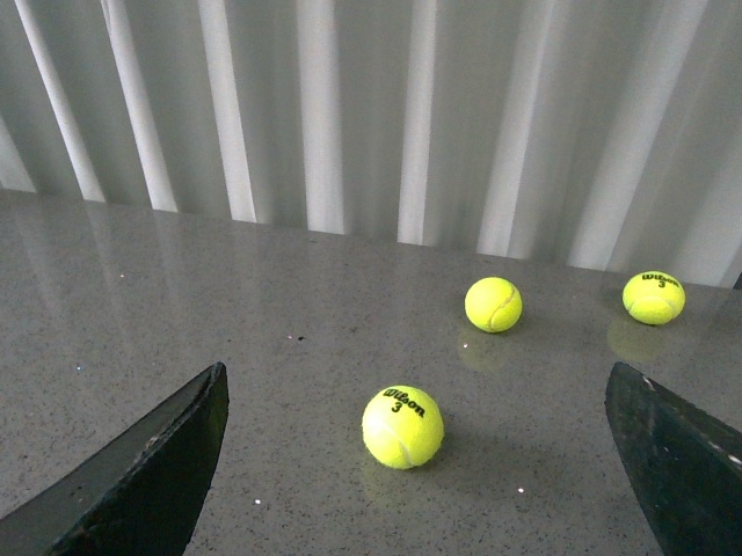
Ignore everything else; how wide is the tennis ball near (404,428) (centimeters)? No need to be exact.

approx. 7 centimeters

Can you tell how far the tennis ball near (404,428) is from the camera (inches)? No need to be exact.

approx. 14 inches

